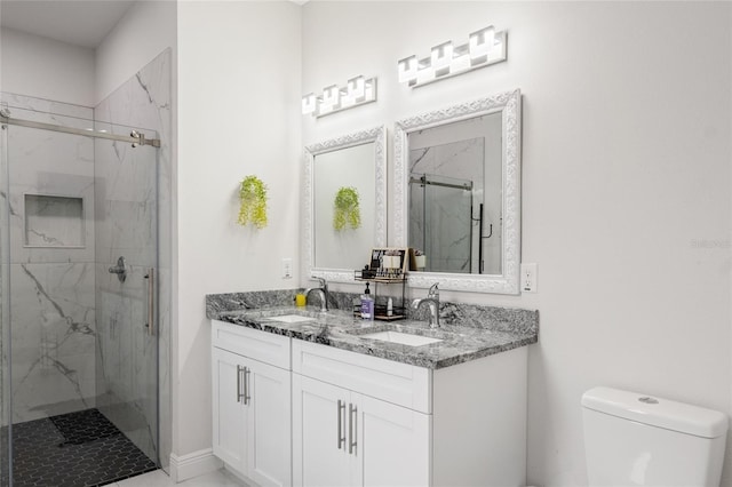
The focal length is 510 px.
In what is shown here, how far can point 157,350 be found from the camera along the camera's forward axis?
111 inches

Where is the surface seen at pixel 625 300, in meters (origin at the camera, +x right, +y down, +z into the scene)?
(0.92, 0.20, 1.82)

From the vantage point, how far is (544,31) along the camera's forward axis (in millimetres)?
2043

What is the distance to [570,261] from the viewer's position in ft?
6.43

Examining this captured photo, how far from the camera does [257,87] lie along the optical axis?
9.74ft

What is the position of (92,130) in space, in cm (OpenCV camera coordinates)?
(-142, -58, 265)

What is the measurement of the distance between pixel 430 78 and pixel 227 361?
1.73 metres

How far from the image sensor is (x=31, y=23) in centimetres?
340

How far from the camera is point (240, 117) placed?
9.49 feet

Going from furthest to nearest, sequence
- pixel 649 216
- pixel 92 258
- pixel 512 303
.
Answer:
pixel 92 258
pixel 512 303
pixel 649 216

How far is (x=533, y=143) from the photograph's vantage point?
2078 mm

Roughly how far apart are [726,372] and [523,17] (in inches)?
59.6

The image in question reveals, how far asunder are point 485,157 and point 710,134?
0.83m

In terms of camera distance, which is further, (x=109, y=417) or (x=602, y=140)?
(x=109, y=417)

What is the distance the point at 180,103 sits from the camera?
2.66 metres

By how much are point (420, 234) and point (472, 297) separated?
418 millimetres

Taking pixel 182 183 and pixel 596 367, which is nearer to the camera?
pixel 596 367

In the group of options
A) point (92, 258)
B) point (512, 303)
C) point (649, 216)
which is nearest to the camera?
point (649, 216)

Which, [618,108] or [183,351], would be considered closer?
[618,108]

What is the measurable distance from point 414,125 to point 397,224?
50cm

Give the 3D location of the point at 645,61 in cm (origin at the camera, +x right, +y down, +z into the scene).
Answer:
(97, -63, 177)

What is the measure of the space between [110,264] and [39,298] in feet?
1.23

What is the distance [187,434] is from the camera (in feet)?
8.80
